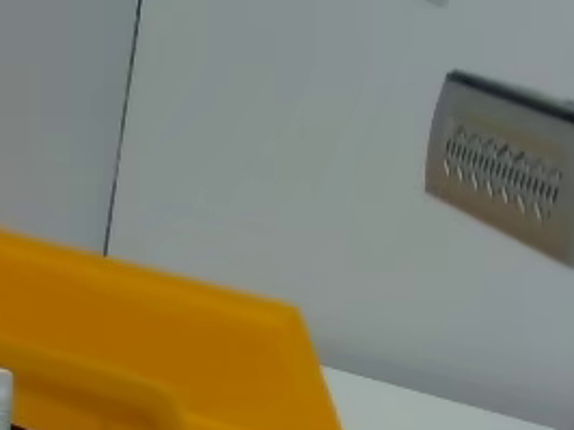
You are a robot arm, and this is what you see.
shallower of pixel (91, 327) and pixel (262, 72):
pixel (91, 327)
distance from pixel (55, 212) to pixel (551, 27) (m):
0.345
pixel (389, 284) distance from lens (m):
0.928
distance from pixel (137, 70) to pixel (262, 72) (m):
0.093
pixel (55, 212) range from camera (m):
0.871
camera depth of pixel (370, 303) (m):
0.934
depth reading for pixel (551, 27) (m):
0.877
pixel (137, 70) distance to camera (m):
0.944
